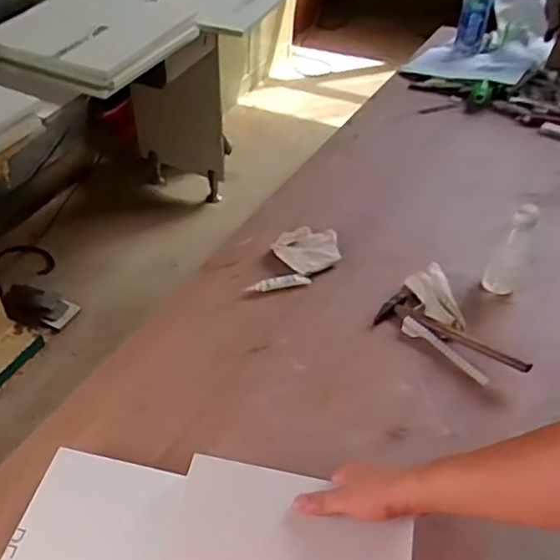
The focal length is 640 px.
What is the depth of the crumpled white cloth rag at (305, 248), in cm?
115.0
